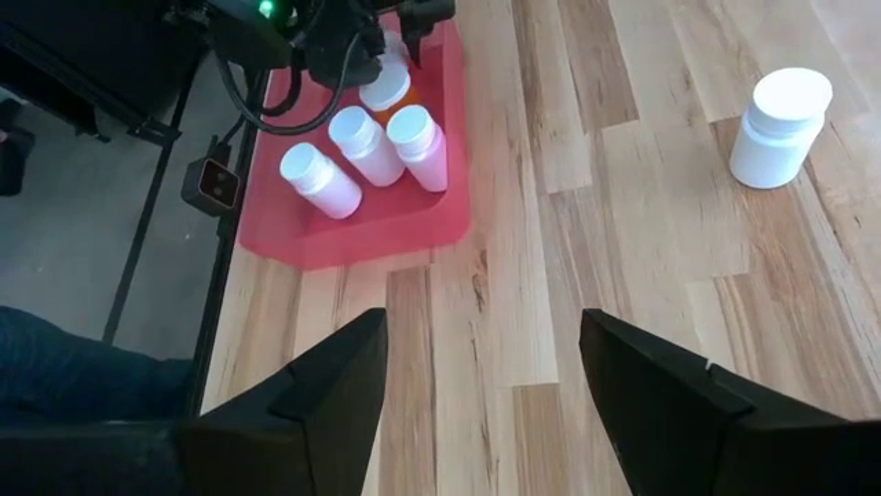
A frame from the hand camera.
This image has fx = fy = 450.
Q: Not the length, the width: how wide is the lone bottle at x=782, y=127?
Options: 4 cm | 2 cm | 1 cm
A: 4 cm
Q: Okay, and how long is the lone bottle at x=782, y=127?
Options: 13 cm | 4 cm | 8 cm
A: 8 cm
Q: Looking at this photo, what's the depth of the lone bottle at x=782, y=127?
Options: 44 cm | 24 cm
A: 24 cm
